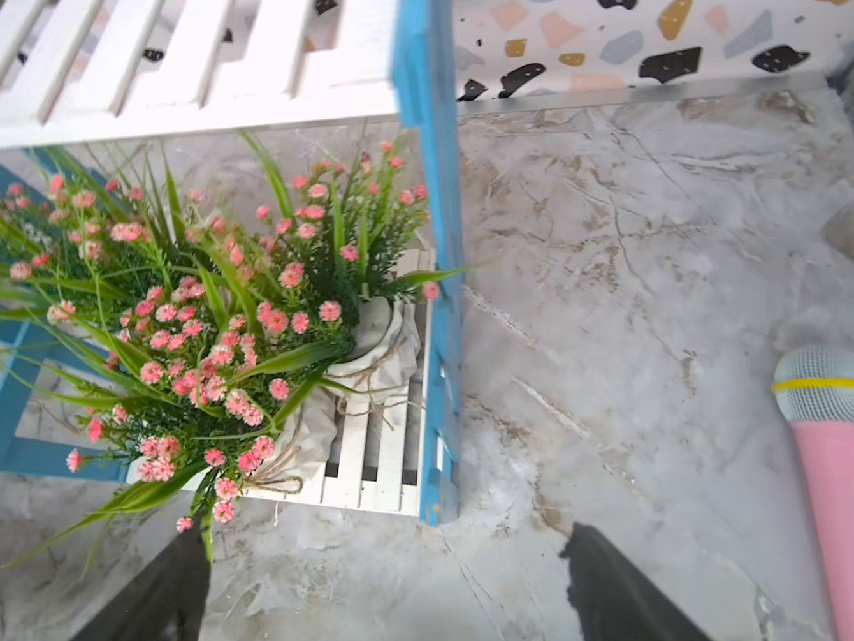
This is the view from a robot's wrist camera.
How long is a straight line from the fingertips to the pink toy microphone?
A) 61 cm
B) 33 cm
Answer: B)
